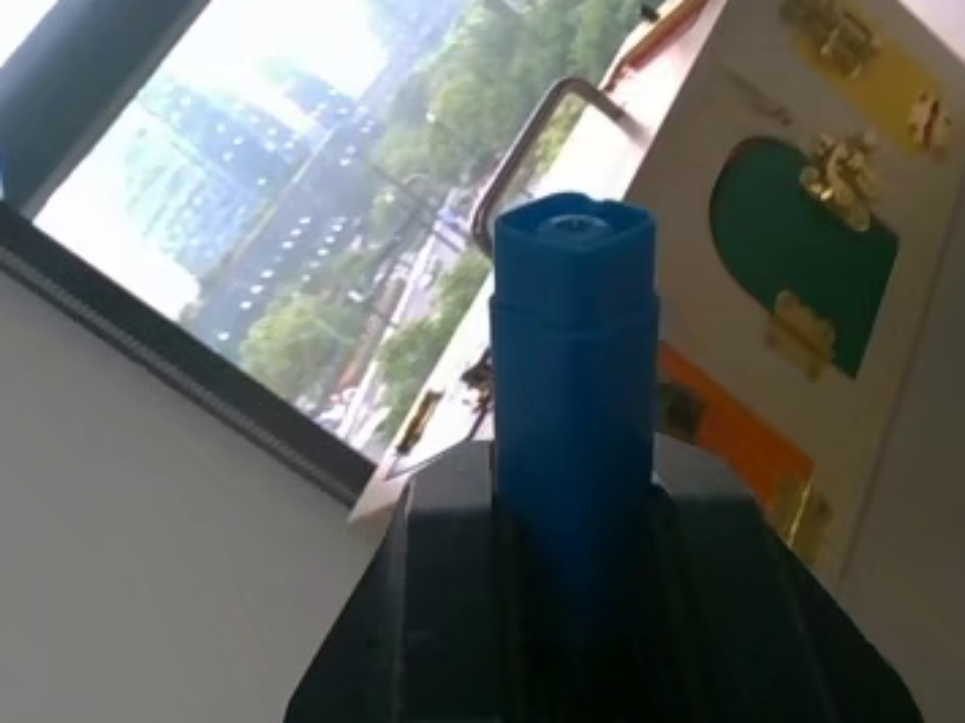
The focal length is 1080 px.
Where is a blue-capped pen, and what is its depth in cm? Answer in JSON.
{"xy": [574, 392], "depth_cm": 7.6}
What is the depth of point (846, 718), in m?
0.063
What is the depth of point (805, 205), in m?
0.369
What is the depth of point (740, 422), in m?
0.330
